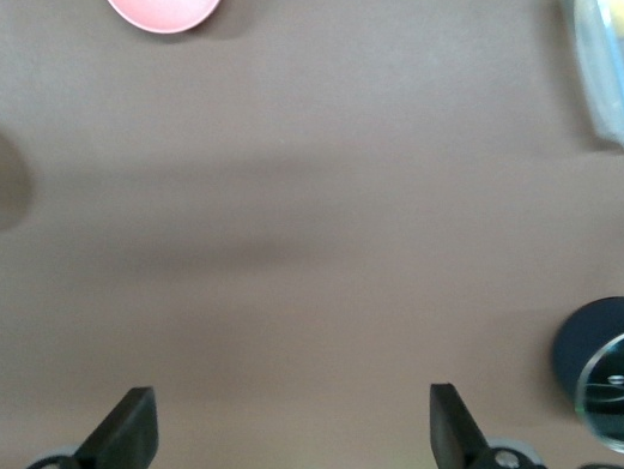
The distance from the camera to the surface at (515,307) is 0.590 meters.
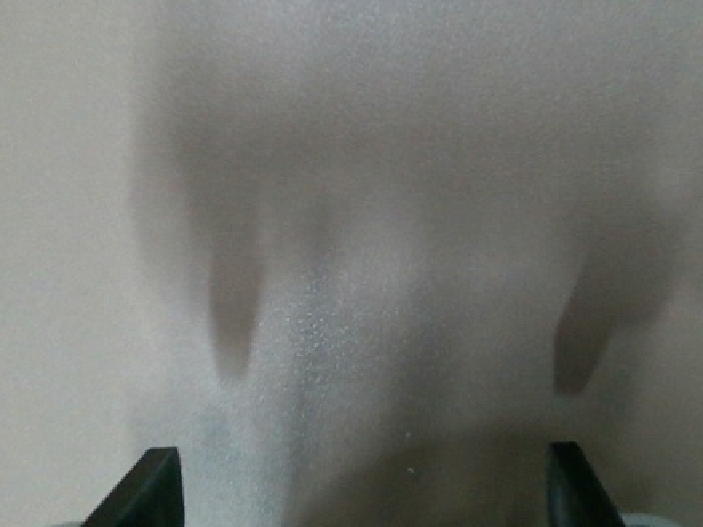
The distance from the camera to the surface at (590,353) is 0.160 meters.
